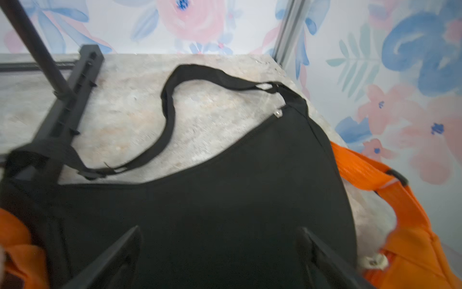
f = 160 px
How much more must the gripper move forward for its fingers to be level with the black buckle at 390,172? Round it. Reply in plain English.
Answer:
Still 0.07 meters.
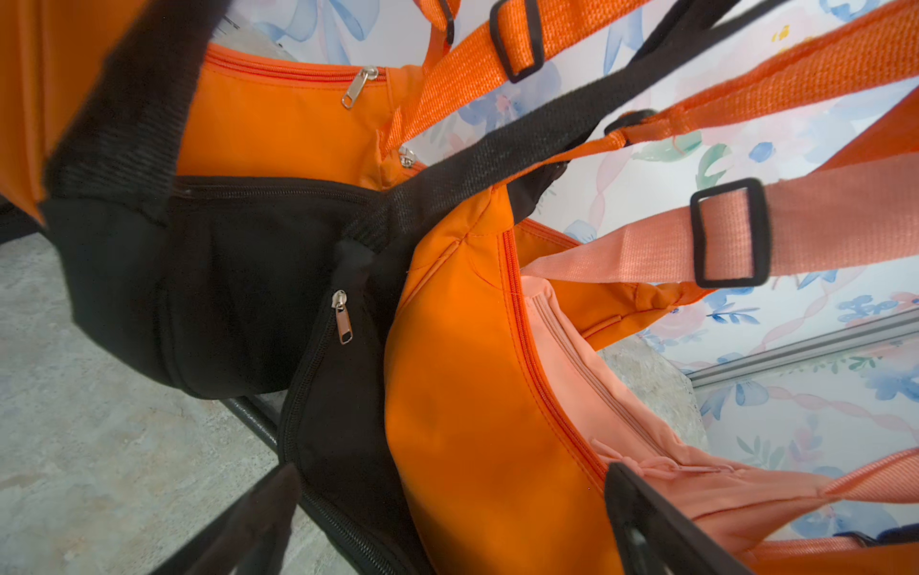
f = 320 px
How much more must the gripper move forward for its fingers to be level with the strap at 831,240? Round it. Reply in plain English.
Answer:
Still 0.07 meters.
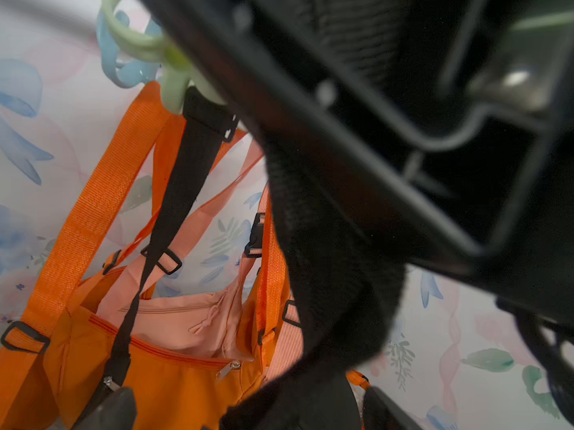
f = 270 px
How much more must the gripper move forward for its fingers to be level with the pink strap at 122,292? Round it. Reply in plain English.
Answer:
Still 0.23 meters.
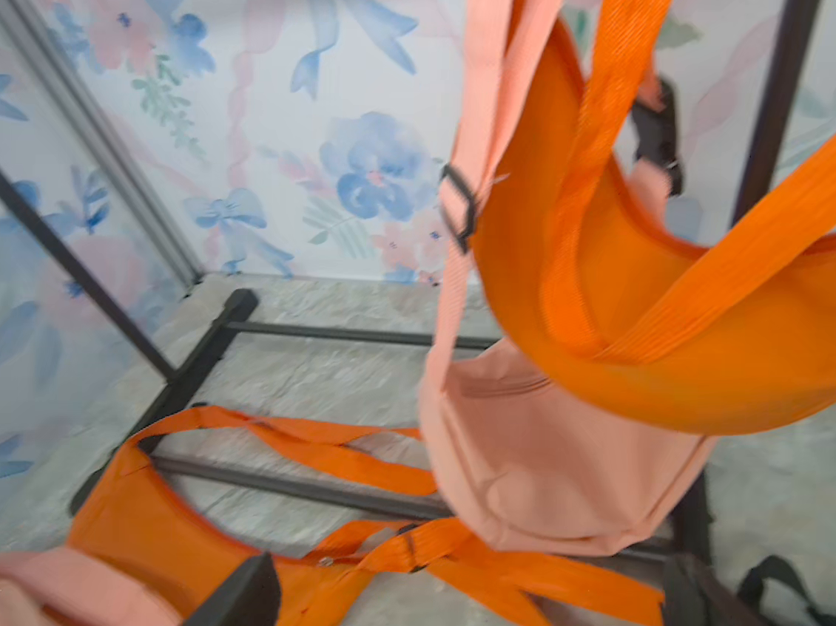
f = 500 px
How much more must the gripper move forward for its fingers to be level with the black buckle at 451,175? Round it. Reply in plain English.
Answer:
Still 0.18 meters.
